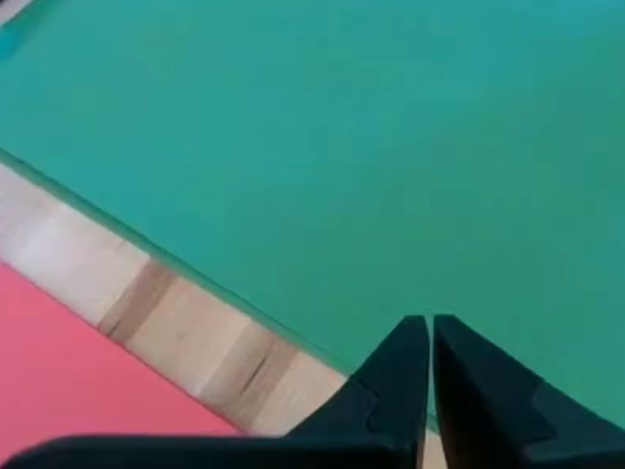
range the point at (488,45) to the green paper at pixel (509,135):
0.044 m
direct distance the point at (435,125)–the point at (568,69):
0.059 m
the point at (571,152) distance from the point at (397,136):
0.064 m
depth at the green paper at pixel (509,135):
0.186 m
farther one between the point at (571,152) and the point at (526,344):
the point at (571,152)
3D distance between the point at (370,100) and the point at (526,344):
0.110 m
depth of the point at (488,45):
0.205 m
